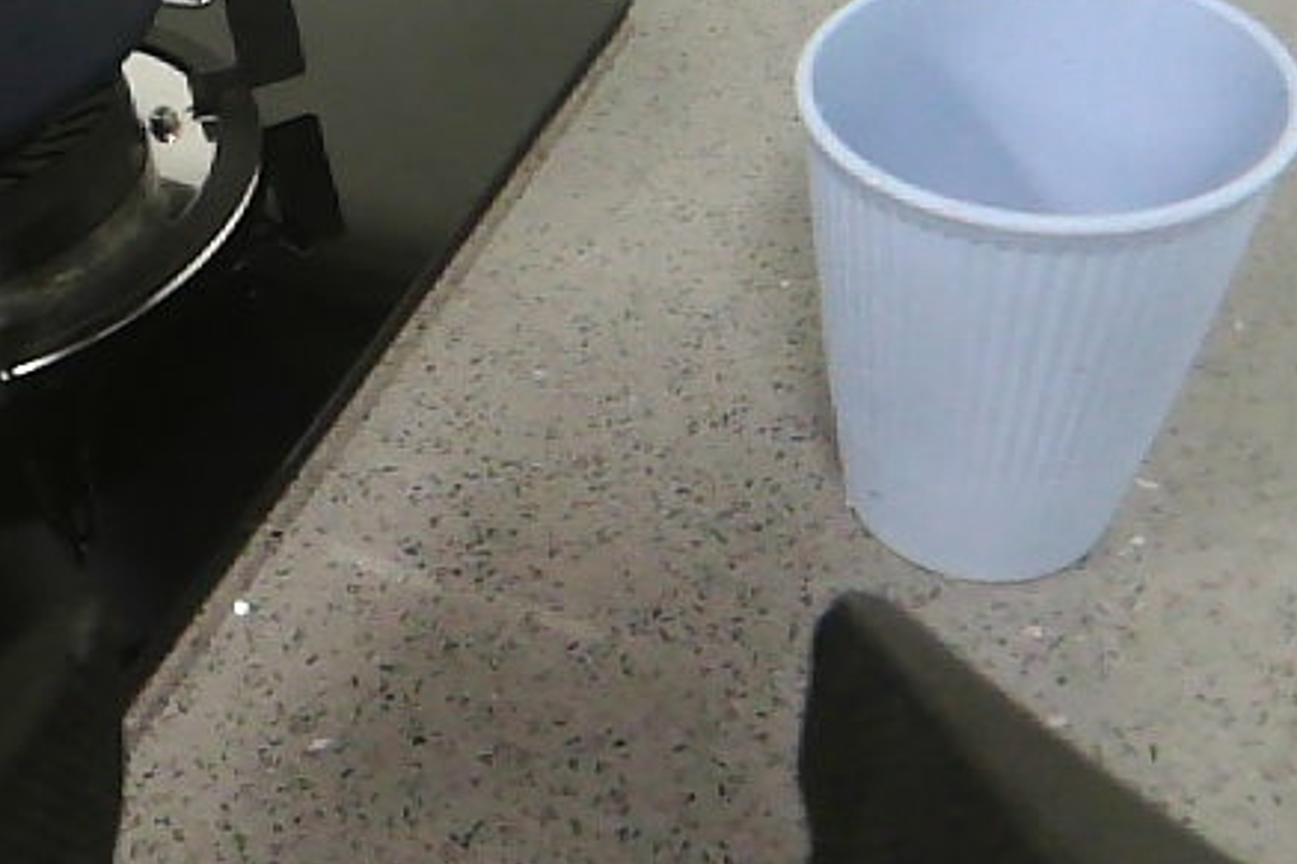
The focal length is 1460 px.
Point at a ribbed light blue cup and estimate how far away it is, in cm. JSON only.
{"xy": [1052, 141], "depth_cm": 28.7}
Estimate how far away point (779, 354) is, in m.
0.361
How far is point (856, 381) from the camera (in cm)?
28.2
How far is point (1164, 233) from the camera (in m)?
0.222
